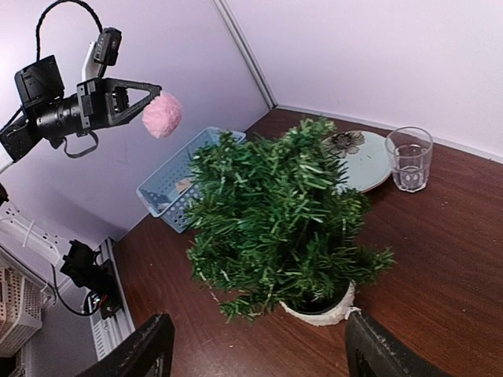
- After a horizontal flip of this frame, like a selfie preview, where would the pot at [334, 313] appear: right or left?
- left
- From the middle of the image, which direction, right or left, should a sideways sweep go so that it meets the pot at [334, 313] on its way to the border?
- right
